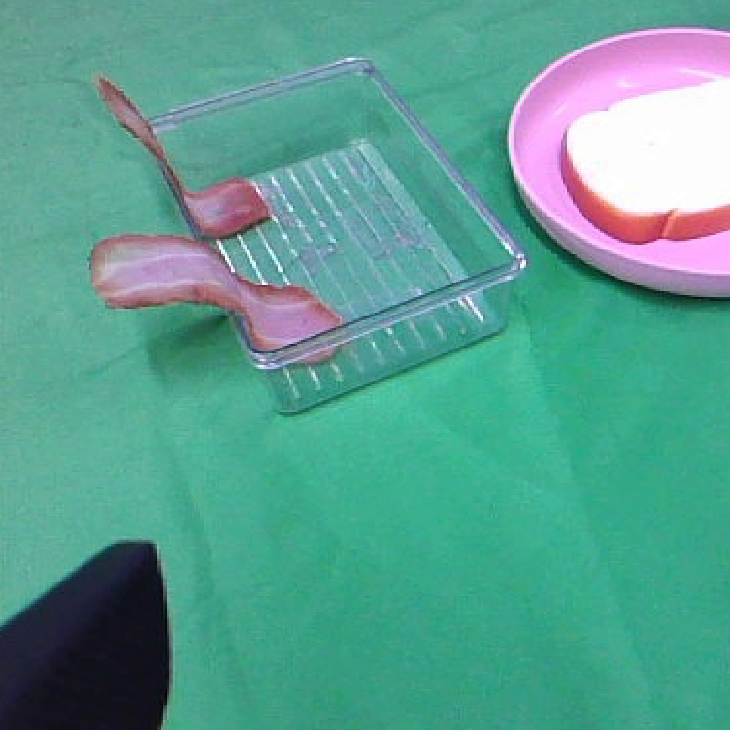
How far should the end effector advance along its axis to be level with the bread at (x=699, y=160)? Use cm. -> 41.3 centimetres.
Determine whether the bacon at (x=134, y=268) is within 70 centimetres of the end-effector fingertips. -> Yep.
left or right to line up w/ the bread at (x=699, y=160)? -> Right.
